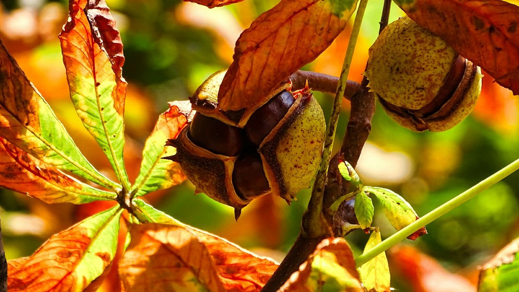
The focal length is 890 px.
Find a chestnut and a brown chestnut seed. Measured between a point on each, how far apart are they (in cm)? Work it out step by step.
Chestnut: at (251, 147), depth ≈ 31.3 cm
Brown chestnut seed: at (216, 135), depth ≈ 30.9 cm
Difference across the image ≈ 1.3 cm
Depth difference = 31.3 − 30.9 = 0.4 cm
Straight-line distance = √(difference across the image² + depth difference²) = √(1.3² + 0.4²) = 1.4 cm
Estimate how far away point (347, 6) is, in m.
0.28
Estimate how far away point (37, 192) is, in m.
0.32
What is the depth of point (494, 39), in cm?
27.3
